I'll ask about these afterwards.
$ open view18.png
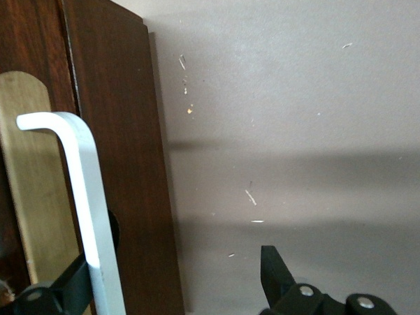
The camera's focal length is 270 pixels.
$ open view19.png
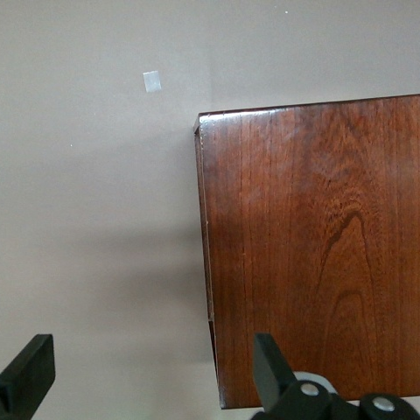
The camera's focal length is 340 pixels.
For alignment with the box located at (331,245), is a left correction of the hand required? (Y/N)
N.
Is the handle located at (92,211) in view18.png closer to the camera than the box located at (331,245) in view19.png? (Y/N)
Y.
